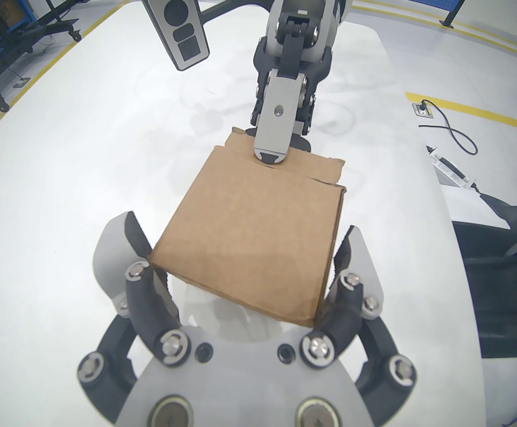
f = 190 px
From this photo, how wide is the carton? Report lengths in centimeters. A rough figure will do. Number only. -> 8
